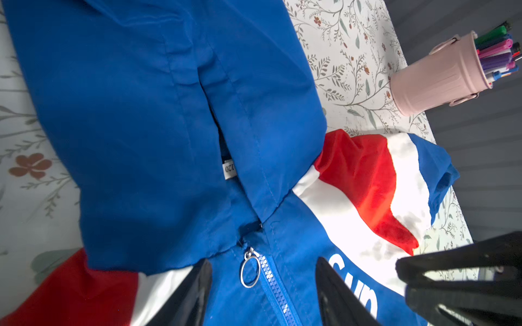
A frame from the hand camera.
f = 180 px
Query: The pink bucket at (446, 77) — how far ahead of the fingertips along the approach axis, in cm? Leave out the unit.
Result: 26.9
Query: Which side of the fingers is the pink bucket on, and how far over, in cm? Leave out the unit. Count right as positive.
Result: 31.0
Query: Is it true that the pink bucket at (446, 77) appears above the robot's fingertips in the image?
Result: yes
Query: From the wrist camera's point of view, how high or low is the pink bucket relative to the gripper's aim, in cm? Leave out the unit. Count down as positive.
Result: -6.9
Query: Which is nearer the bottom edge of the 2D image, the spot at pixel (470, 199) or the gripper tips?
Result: the gripper tips
